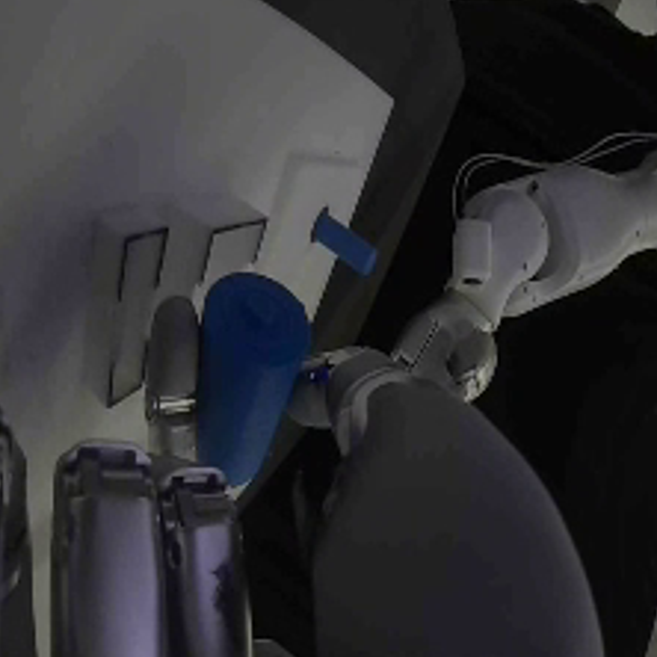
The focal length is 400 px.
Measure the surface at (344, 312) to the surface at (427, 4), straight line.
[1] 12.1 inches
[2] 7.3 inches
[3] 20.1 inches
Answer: 1
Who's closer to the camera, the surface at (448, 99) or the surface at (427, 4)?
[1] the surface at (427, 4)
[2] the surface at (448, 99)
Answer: 1
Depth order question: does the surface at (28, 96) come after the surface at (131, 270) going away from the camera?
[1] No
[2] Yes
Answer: 1
